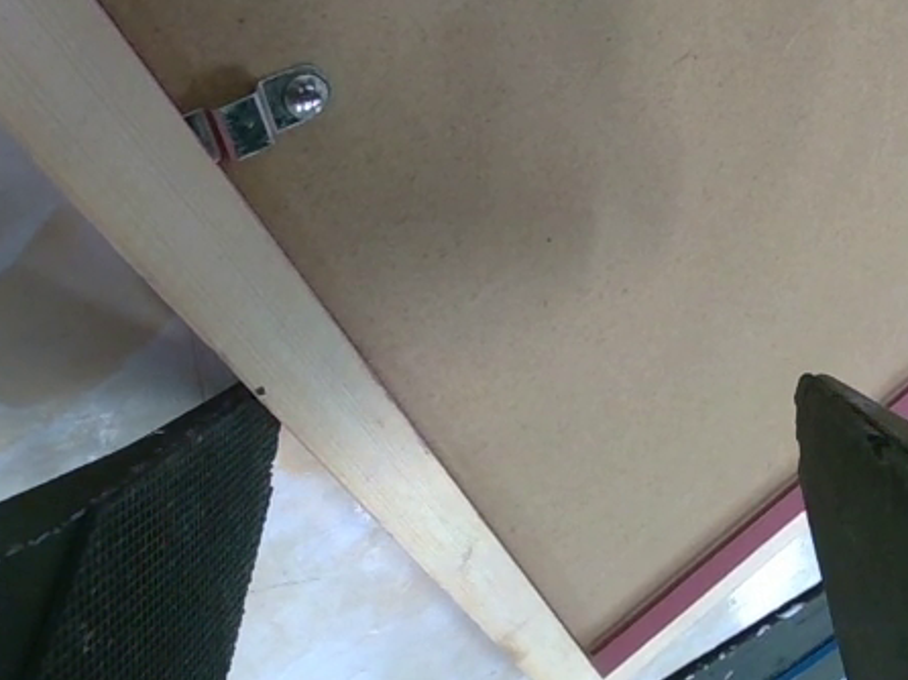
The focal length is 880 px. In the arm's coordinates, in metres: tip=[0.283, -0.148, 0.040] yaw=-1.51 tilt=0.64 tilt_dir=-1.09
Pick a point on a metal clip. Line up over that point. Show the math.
Metal clip: at (239, 127)
Spot straight below the gripper: (470, 329)
Offset right in the image ≈ -0.035 m
Offset up in the image ≈ 0.050 m
Image right, in the arm's axes = (cos(yaw), sin(yaw)) = (cos(-1.51), sin(-1.51)) = (0.061, -0.998)
Image up, in the arm's axes = (-sin(yaw), cos(yaw)) = (0.998, 0.061)
Move = offset right × image right + offset up × image up = -0.035 × (0.061, -0.998) + 0.050 × (0.998, 0.061) = (0.048, 0.038) m
New position = tip + move = (0.283, -0.148) + (0.048, 0.038) = (0.331, -0.110) m
Length of the move = √(0.048² + 0.038²) = 0.061 m
Lined up already (within 0.02 m)? 0.061 ≥ 0.02, so no
